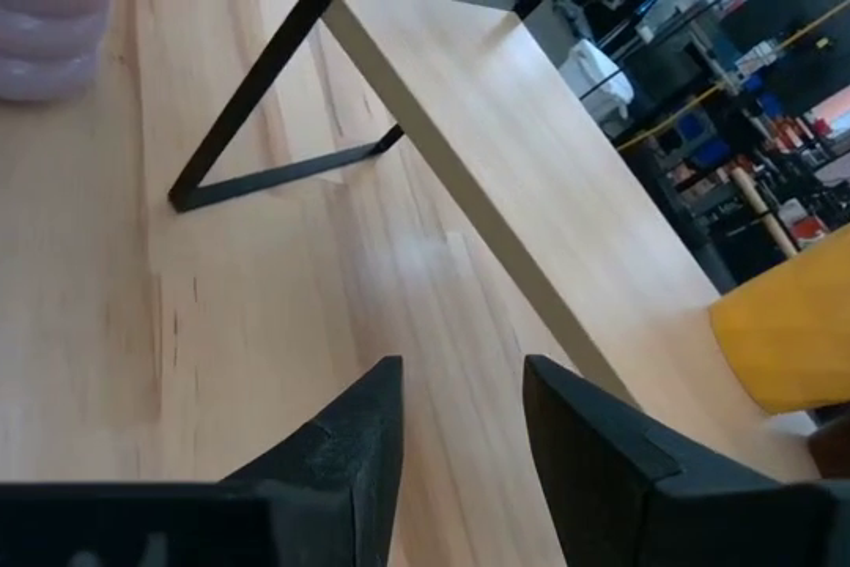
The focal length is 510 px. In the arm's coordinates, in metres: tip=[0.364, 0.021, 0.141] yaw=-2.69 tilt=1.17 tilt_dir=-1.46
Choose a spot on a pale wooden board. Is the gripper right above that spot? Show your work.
Pale wooden board: pixel (521, 156)
Going straight down, the gripper lands at: (203, 528)
Offset right in the picture ≈ 0.050 m
Offset up in the picture ≈ 0.131 m
Picture right, in the arm's axes = (cos(yaw), sin(yaw)) = (cos(-2.69), sin(-2.69)) = (-0.900, -0.436)
Picture up, in the arm's axes = (-sin(yaw), cos(yaw)) = (0.436, -0.900)
Move = offset right × picture right + offset up × picture up = 0.050 × (-0.900, -0.436) + 0.131 × (0.436, -0.900) = (0.012, -0.140) m
Target = tip + move = (0.364, 0.021) + (0.012, -0.140) = (0.376, -0.119) m
Length of the move = √(0.012² + (-0.140)²) = 0.141 m
Lined up (within 0.02 m)? 0.141 ≥ 0.02, so no
